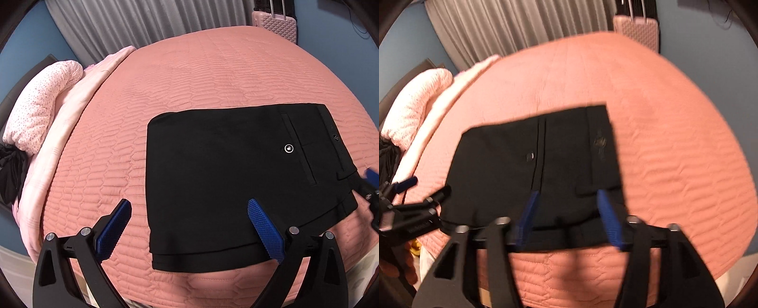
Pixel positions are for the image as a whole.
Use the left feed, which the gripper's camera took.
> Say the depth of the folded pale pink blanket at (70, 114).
453 mm
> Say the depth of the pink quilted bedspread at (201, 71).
407 mm
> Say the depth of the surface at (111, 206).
237 mm
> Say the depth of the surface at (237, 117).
234 mm
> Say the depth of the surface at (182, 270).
148 mm
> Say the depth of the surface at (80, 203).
256 mm
